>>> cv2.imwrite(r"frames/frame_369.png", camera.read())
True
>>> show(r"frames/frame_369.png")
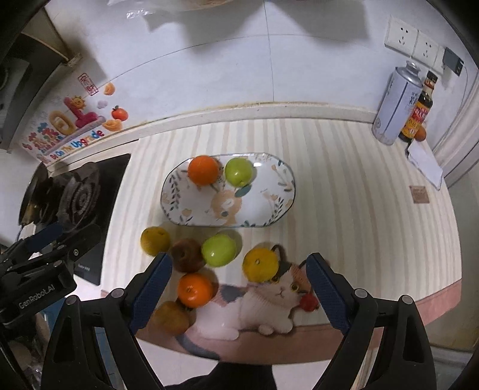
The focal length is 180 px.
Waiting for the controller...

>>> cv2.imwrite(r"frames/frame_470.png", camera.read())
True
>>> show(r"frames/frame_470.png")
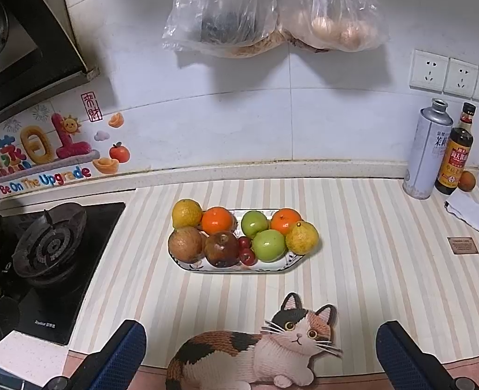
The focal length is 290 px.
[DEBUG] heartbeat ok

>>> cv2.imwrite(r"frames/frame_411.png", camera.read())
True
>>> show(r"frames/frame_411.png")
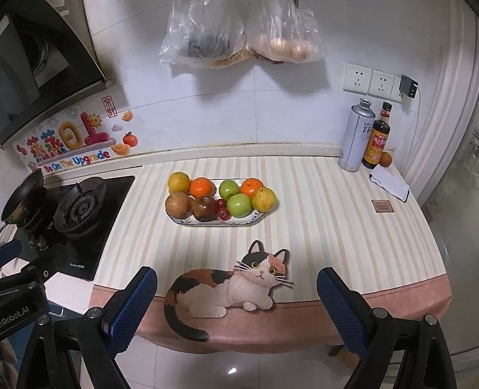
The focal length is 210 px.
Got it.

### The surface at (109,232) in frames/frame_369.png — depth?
0.400 meters

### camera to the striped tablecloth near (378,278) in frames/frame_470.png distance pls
0.463 meters

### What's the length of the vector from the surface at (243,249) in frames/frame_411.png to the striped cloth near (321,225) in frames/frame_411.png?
0.208 meters

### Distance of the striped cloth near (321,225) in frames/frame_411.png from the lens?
0.495 meters

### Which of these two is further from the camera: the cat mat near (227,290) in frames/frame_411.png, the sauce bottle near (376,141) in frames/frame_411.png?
the sauce bottle

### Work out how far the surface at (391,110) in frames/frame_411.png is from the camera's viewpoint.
0.522 meters

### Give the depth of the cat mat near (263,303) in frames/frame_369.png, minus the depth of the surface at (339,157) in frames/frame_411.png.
-0.392 meters

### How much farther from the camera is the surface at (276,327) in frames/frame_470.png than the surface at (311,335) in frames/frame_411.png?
0.107 meters

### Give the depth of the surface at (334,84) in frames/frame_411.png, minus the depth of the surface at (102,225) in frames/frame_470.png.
-0.178 meters

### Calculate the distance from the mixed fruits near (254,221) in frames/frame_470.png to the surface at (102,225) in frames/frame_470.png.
0.404 meters

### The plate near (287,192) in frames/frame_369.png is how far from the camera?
0.342 meters

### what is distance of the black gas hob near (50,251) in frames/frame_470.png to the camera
0.613 meters

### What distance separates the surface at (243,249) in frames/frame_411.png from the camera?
0.469 meters

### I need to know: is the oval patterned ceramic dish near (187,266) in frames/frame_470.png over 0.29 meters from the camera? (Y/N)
Y

